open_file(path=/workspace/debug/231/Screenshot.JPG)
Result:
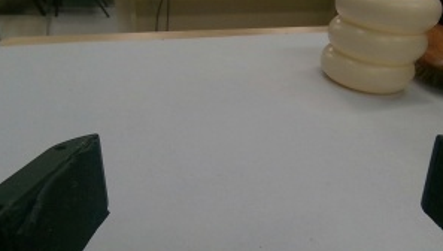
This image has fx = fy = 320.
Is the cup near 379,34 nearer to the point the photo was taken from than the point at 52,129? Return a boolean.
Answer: false
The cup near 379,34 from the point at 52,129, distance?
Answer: 0.306 meters
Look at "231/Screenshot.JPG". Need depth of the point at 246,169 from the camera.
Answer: 0.223 meters
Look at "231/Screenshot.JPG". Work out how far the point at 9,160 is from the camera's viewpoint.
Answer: 0.212 meters
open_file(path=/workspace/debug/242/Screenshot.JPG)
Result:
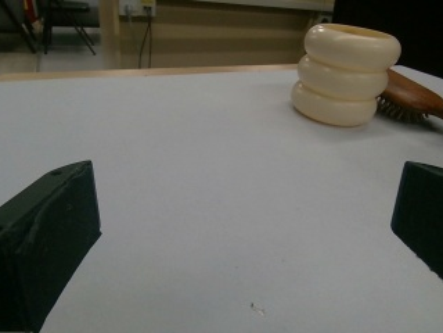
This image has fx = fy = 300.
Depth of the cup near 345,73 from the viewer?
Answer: 0.326 meters
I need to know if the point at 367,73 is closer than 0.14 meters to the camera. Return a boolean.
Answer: false
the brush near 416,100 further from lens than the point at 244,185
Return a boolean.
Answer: true
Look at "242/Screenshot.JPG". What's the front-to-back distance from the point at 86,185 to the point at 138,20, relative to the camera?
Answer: 1.375 meters
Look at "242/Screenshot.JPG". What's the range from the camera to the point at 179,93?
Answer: 0.396 meters
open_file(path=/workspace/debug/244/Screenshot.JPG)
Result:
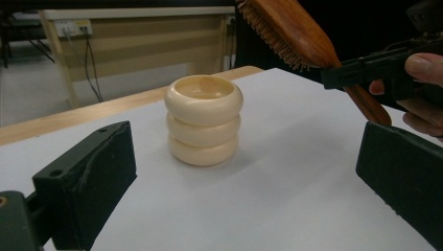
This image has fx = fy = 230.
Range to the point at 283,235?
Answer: 0.234 meters
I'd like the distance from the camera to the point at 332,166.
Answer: 0.330 meters
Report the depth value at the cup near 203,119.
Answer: 0.269 meters
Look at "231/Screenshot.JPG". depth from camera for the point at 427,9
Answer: 0.302 meters
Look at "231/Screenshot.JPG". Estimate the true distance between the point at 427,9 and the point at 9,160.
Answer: 0.367 meters
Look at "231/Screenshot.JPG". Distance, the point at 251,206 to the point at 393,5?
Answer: 0.241 meters
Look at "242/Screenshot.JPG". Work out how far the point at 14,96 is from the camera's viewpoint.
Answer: 0.333 meters
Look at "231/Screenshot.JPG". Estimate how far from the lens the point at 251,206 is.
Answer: 0.193 meters
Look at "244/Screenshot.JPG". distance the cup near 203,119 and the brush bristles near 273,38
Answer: 0.120 meters
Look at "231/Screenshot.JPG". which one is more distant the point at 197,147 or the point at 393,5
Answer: the point at 393,5
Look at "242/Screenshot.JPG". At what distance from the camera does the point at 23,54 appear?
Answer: 2.795 meters
